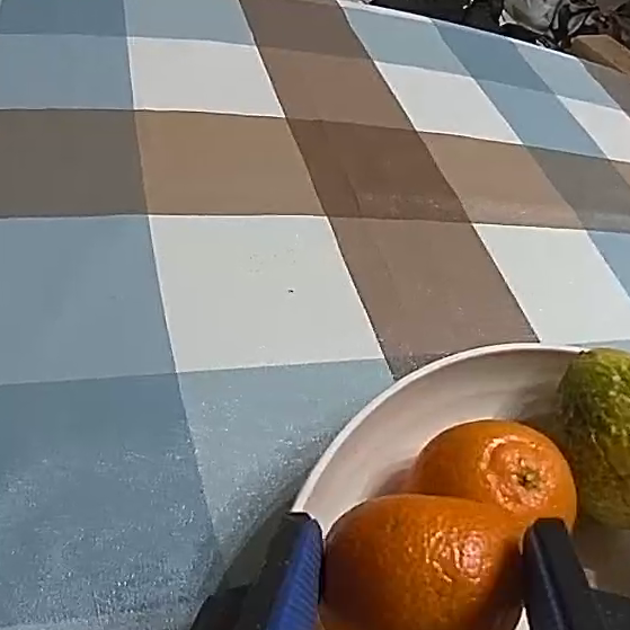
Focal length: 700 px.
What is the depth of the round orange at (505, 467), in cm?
19.4
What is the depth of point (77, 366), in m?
0.199
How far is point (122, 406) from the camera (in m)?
0.198
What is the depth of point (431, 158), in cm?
35.2
